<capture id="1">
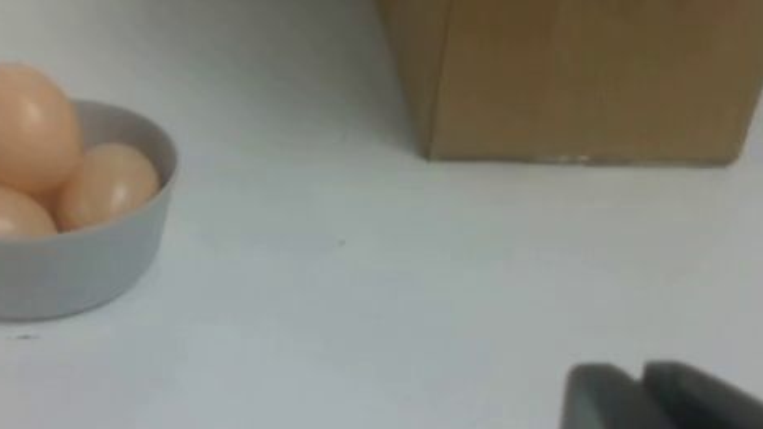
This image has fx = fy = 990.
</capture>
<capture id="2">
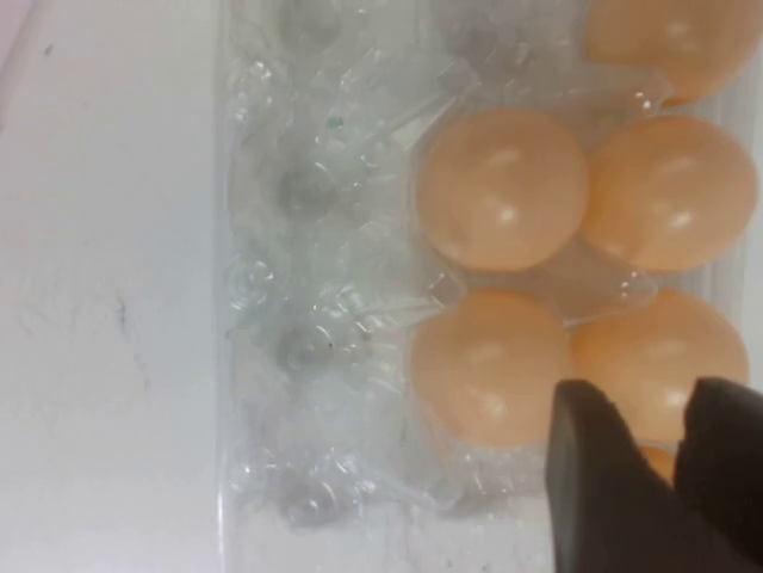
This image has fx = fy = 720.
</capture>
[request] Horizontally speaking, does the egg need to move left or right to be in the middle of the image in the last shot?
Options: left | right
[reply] left
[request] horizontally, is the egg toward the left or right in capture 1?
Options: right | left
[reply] left
